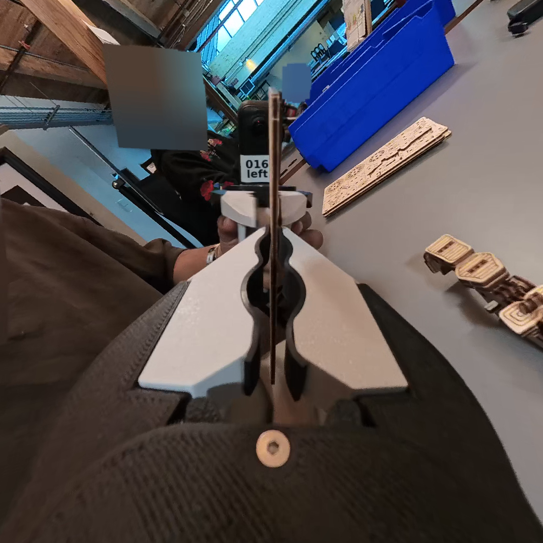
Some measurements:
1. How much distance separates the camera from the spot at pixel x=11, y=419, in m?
Roughly 0.206 m.
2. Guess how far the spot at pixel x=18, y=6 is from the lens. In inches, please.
I'd estimate 108.9 in.
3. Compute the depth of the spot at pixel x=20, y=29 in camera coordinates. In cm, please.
The depth is 296.9 cm.
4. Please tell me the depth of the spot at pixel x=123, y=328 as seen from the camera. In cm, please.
The camera is 30.9 cm from the spot at pixel x=123, y=328.
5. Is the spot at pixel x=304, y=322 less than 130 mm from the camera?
Yes.
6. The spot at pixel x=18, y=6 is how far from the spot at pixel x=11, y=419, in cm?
About 451.9 cm apart.
